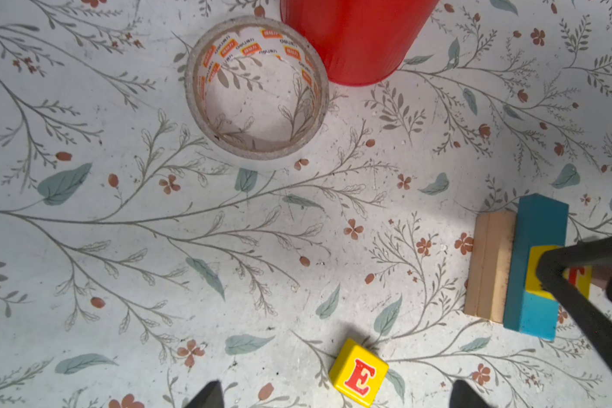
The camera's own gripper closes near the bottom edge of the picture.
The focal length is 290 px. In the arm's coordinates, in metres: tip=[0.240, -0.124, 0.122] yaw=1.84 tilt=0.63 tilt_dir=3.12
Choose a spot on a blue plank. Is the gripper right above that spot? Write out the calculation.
Blue plank: pixel (530, 316)
Going straight down, the gripper lands at: (298, 332)
Offset right in the image ≈ 0.148 m
Offset up in the image ≈ 0.010 m
Image right, in the arm's axes = (cos(yaw), sin(yaw)) = (cos(1.84), sin(1.84)) = (-0.266, 0.964)
Image up, in the arm's axes = (-sin(yaw), cos(yaw)) = (-0.964, -0.266)
Move = offset right × image right + offset up × image up = 0.148 × (-0.266, 0.964) + 0.010 × (-0.964, -0.266) = (-0.049, 0.140) m
Goal = tip + move = (0.240, -0.124) + (-0.049, 0.140) = (0.191, 0.016) m
Length of the move = √((-0.049)² + 0.140²) = 0.148 m
Lined up (within 0.02 m)? 0.148 ≥ 0.02, so no
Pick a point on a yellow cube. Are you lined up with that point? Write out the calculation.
Yellow cube: pixel (359, 370)
Going straight down, the gripper lands at: (298, 332)
Offset right in the image ≈ 0.038 m
Offset up in the image ≈ -0.022 m
Image right, in the arm's axes = (cos(yaw), sin(yaw)) = (cos(1.84), sin(1.84)) = (-0.266, 0.964)
Image up, in the arm's axes = (-sin(yaw), cos(yaw)) = (-0.964, -0.266)
Move = offset right × image right + offset up × image up = 0.038 × (-0.266, 0.964) + (-0.022) × (-0.964, -0.266) = (0.011, 0.042) m
Goal = tip + move = (0.240, -0.124) + (0.011, 0.042) = (0.251, -0.082) m
Length of the move = √(0.011² + 0.042²) = 0.043 m
Lined up (within 0.02 m)? 0.043 ≥ 0.02, so no
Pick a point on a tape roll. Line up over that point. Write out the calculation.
Tape roll: pixel (255, 76)
Going straight down, the gripper lands at: (298, 332)
Offset right in the image ≈ -0.034 m
Offset up in the image ≈ 0.170 m
Image right, in the arm's axes = (cos(yaw), sin(yaw)) = (cos(1.84), sin(1.84)) = (-0.266, 0.964)
Image up, in the arm's axes = (-sin(yaw), cos(yaw)) = (-0.964, -0.266)
Move = offset right × image right + offset up × image up = -0.034 × (-0.266, 0.964) + 0.170 × (-0.964, -0.266) = (-0.155, -0.078) m
Goal = tip + move = (0.240, -0.124) + (-0.155, -0.078) = (0.085, -0.202) m
Length of the move = √((-0.155)² + (-0.078)²) = 0.174 m
Lined up already (within 0.02 m)? 0.174 ≥ 0.02, so no
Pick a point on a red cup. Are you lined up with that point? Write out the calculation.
Red cup: pixel (359, 13)
Going straight down, the gripper lands at: (298, 332)
Offset right in the image ≈ 0.025 m
Offset up in the image ≈ 0.174 m
Image right, in the arm's axes = (cos(yaw), sin(yaw)) = (cos(1.84), sin(1.84)) = (-0.266, 0.964)
Image up, in the arm's axes = (-sin(yaw), cos(yaw)) = (-0.964, -0.266)
Move = offset right × image right + offset up × image up = 0.025 × (-0.266, 0.964) + 0.174 × (-0.964, -0.266) = (-0.174, -0.022) m
Goal = tip + move = (0.240, -0.124) + (-0.174, -0.022) = (0.066, -0.146) m
Length of the move = √((-0.174)² + (-0.022)²) = 0.175 m
Lined up (within 0.02 m)? 0.175 ≥ 0.02, so no
